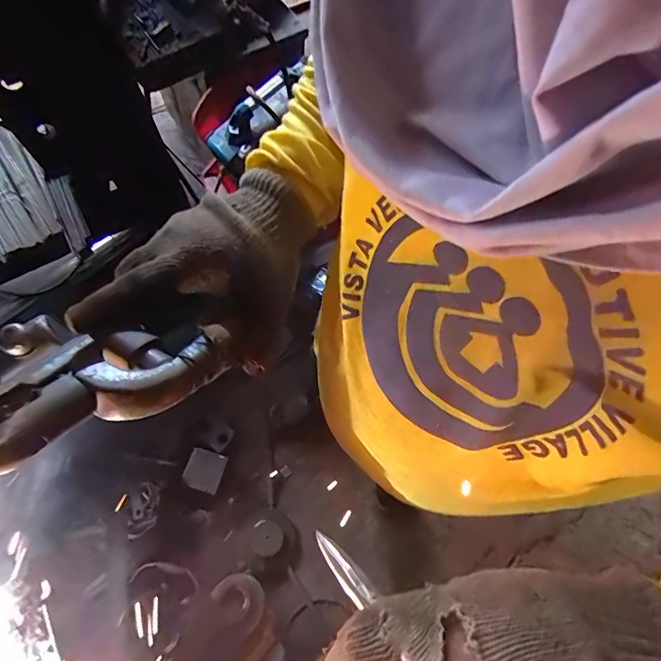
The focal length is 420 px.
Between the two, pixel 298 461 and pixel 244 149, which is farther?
pixel 298 461

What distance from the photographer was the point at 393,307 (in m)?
0.265

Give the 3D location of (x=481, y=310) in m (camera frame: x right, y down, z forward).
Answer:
(0.079, -0.011, 0.221)

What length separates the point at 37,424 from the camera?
0.652 feet

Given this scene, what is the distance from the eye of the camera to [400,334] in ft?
0.865

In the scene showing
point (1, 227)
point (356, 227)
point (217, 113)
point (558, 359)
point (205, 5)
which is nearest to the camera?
point (558, 359)

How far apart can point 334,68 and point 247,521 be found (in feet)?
3.650

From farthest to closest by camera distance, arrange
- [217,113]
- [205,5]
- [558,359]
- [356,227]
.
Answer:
[217,113]
[205,5]
[356,227]
[558,359]

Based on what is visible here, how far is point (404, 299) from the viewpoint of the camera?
0.839 feet

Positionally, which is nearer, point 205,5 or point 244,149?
point 205,5

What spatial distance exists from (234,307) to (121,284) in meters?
0.069

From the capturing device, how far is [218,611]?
0.938 metres

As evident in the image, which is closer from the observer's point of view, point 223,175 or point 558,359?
point 558,359

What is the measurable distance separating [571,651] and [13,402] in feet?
0.839

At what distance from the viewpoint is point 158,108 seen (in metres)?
1.524

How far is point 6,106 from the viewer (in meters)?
0.762

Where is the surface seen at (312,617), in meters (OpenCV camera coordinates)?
(-0.045, 0.725, 1.061)

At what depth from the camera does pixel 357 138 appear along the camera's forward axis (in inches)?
6.93

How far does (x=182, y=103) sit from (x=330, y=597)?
164.7 cm

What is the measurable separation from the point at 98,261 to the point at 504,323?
1422 mm

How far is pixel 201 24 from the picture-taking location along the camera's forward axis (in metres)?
0.713

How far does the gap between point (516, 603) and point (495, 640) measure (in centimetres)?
1.9

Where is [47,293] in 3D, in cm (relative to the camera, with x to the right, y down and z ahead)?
(-86.6, -11.4, 128.7)
